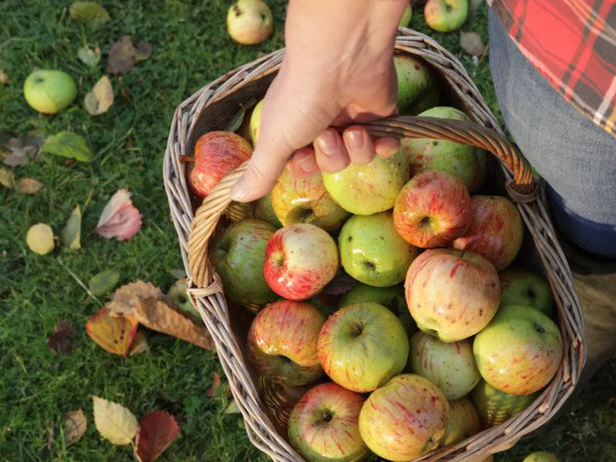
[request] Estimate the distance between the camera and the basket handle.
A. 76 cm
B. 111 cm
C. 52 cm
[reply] A
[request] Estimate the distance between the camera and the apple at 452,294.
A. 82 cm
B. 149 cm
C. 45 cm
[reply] A
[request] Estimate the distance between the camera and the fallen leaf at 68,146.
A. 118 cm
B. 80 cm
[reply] A
